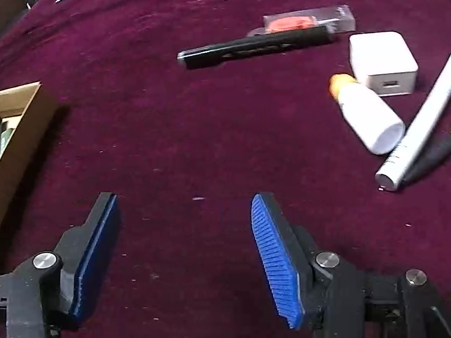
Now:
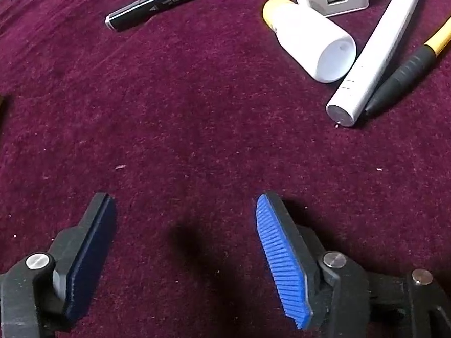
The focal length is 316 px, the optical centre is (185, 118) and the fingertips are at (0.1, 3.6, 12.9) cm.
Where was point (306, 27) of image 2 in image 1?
[368, 108]
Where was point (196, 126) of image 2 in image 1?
[272, 173]
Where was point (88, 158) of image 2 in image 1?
[164, 186]
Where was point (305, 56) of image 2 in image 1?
[365, 132]
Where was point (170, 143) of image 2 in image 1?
[248, 185]
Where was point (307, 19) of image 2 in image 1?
[369, 100]
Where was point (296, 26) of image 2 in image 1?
[361, 105]
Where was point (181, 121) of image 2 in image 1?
[259, 167]
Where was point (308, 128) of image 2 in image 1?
[361, 188]
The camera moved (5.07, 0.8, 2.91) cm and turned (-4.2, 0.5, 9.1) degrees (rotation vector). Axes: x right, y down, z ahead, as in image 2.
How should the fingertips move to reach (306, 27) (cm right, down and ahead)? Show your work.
Same point in image 1: (368, 108)
Lens distortion: too large to triangulate
Depth: about 13.8 cm
Right of the camera: about 5.8 cm
Down from the camera: about -4.3 cm
Offset = (right, down, depth) - fingertips = (5.8, -4.3, 13.8) - (0.1, 3.6, 12.9) = (5.7, -7.9, 0.9) cm
Would closing now pinch that exact spot? no
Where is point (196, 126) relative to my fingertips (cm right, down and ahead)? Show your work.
Same point in image 1: (272, 173)
Lens distortion: small
Without the rotation = (272, 173) rotated by (4.2, -0.5, -9.1) degrees = (274, 135)
Parallax in x = 274 - 196 = 78 px
Pixels from centre = 274 - 185 = 89 px
Depth = (focal length * move right - pixels from centre * move ahead) / parallax = (316 * 5.07 - 89 * 2.91) / 78 = (1602.12 - 258.99) / 78 = 1343.13 / 78 = 17.2 cm
Right of the camera = (x - centre x) * depth / focal length = (196 - 185) * 17.2 / 316 = 0.6 cm
Down from the camera = (y - centre y) * depth / focal length = (126 - 118) * 17.2 / 316 = 0.4 cm
Offset = (right, down, depth) - fingertips = (0.6, 0.4, 17.2) - (0.1, 3.6, 12.9) = (0.5, -3.2, 4.3) cm
Would closing now pinch that exact spot? no
